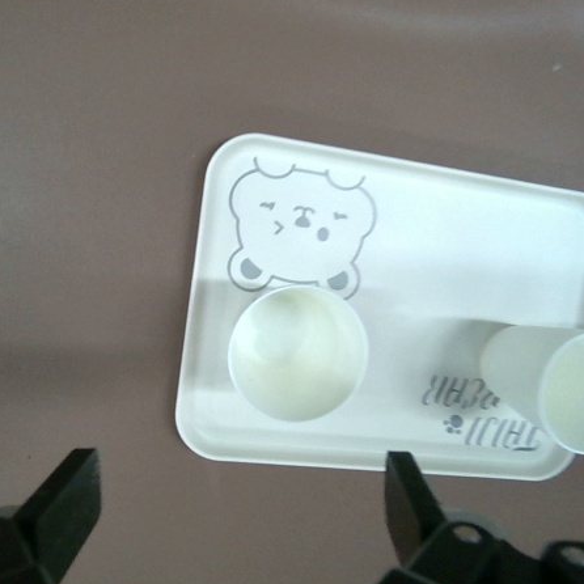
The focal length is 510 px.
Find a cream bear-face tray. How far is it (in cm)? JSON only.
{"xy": [440, 253], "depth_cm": 36.5}
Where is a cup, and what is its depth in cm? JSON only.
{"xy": [582, 384], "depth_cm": 33.2}
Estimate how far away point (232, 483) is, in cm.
36.0
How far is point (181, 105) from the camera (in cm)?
33.1
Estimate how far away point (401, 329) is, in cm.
36.5
